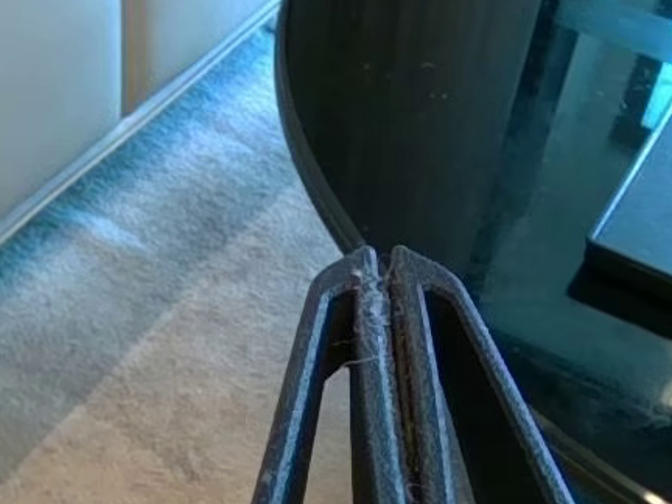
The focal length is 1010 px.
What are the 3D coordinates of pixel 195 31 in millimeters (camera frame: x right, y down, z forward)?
(-166, -255, 1216)

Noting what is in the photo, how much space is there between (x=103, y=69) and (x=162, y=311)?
27.2 cm

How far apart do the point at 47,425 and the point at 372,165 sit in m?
0.556

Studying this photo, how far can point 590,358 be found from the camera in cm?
51.3

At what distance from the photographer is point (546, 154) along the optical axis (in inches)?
25.32

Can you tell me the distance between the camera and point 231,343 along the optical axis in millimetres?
1122

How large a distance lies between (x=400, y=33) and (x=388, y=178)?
0.168m

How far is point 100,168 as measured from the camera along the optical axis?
4.365 feet

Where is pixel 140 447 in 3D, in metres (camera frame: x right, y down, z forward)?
(-0.196, 0.197, 1.005)

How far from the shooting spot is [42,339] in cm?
110.2

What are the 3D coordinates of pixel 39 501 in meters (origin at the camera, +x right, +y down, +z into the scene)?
(-0.282, 0.238, 0.943)

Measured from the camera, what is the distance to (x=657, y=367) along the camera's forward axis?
515 millimetres

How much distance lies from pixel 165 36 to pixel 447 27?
0.500 metres

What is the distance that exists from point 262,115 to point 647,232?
91.2 cm

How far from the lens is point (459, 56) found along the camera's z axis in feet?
2.358

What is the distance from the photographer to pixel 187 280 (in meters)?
1.188

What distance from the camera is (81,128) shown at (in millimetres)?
1082

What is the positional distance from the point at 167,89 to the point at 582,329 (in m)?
0.800
